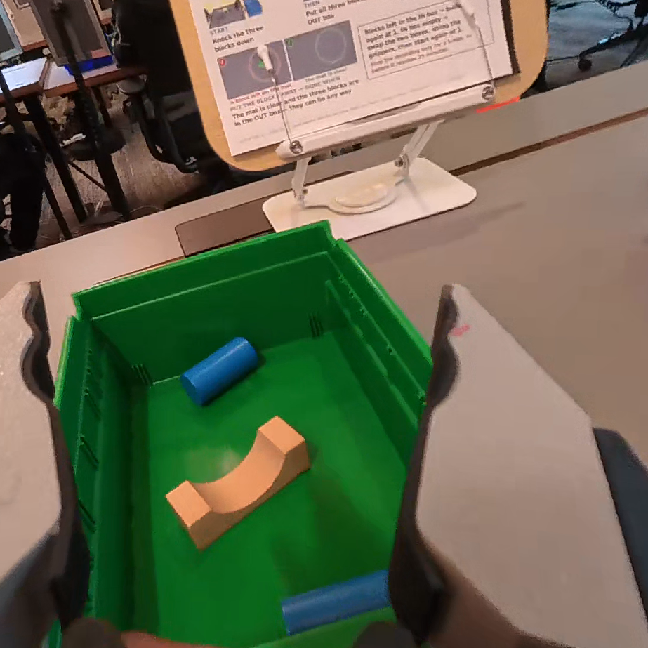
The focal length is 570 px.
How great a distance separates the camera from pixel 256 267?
1.485ft

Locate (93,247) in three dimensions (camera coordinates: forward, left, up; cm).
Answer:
(72.5, 31.4, 10.2)

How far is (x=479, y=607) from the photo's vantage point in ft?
0.218

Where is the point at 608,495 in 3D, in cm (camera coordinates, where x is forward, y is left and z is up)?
(8.2, -3.7, -2.3)

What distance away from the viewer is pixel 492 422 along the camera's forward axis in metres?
0.092

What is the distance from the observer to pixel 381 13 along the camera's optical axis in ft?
1.747

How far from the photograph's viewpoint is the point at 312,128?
540 mm

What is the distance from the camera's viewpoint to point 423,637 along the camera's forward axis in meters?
0.077

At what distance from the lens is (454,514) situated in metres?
0.076

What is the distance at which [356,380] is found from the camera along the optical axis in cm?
44.8

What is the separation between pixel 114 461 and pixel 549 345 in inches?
13.07

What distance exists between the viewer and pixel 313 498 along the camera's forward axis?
363 millimetres

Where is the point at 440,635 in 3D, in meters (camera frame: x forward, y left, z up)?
(0.073, -0.014, -0.039)
